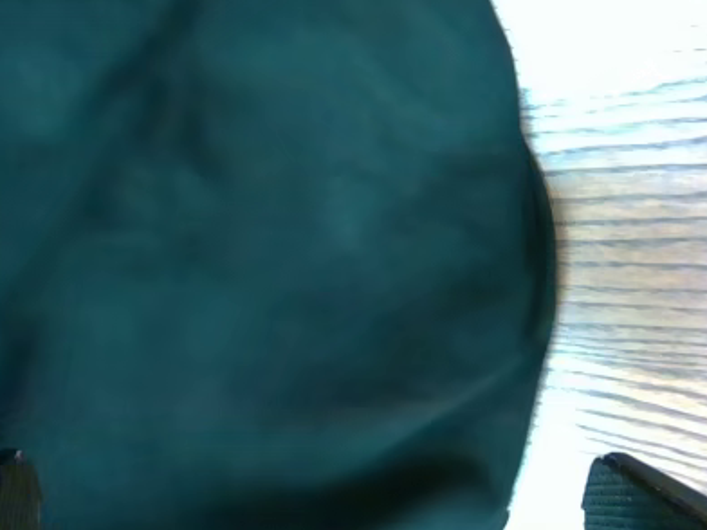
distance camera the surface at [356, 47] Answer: about 0.252 m
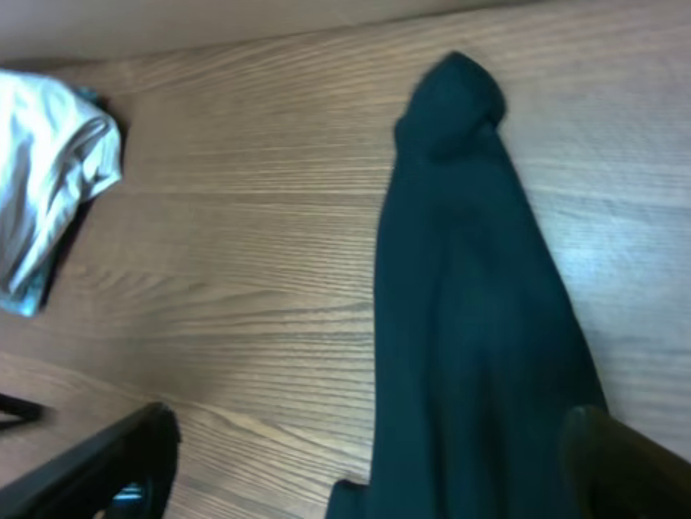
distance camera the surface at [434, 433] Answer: about 0.359 m
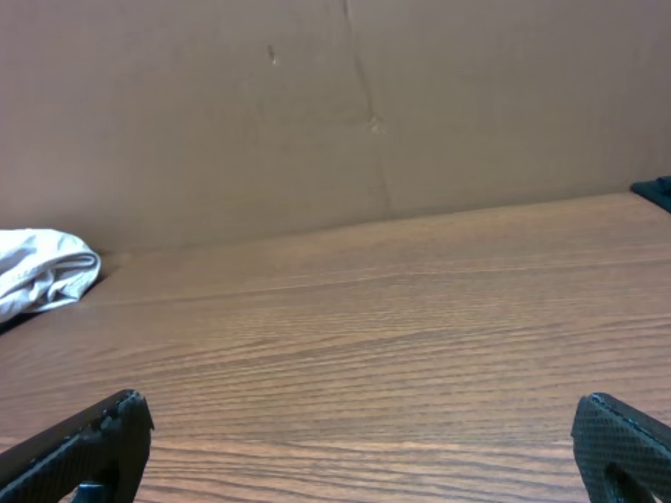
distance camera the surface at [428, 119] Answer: about 0.566 m
